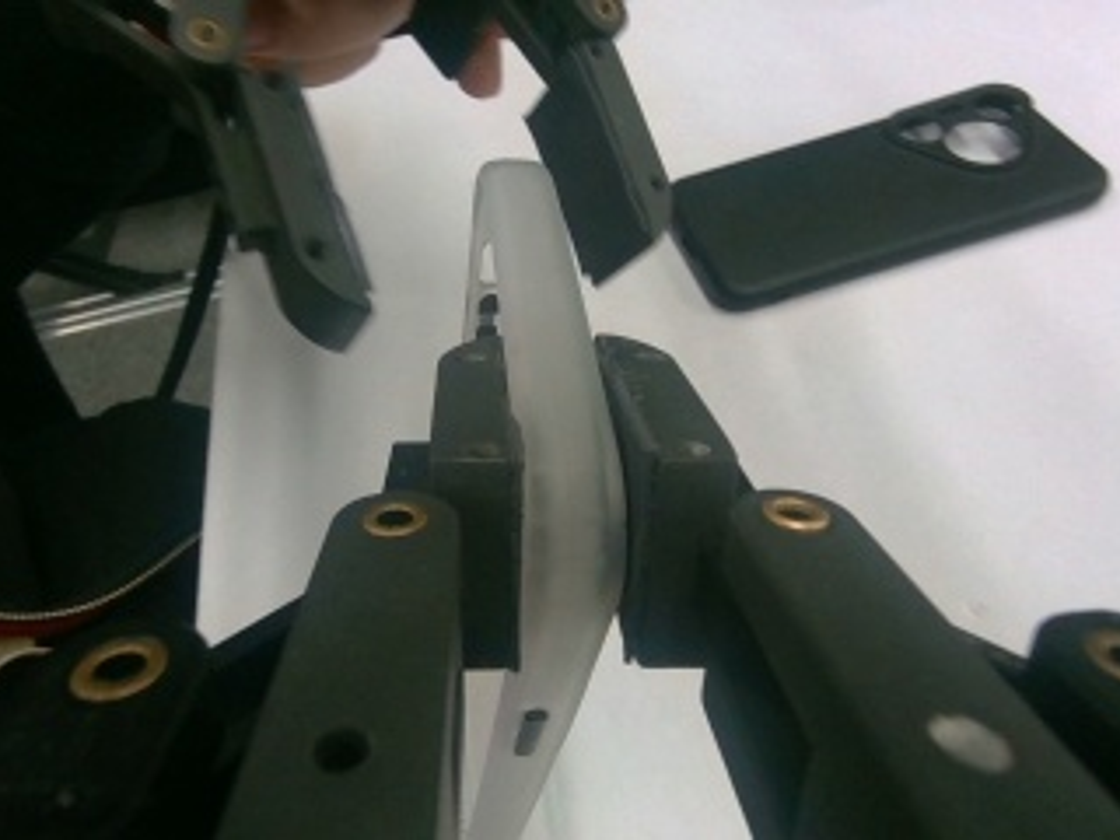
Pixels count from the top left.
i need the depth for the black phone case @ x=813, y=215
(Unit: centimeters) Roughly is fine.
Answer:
31
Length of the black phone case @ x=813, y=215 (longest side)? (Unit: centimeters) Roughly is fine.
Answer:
16
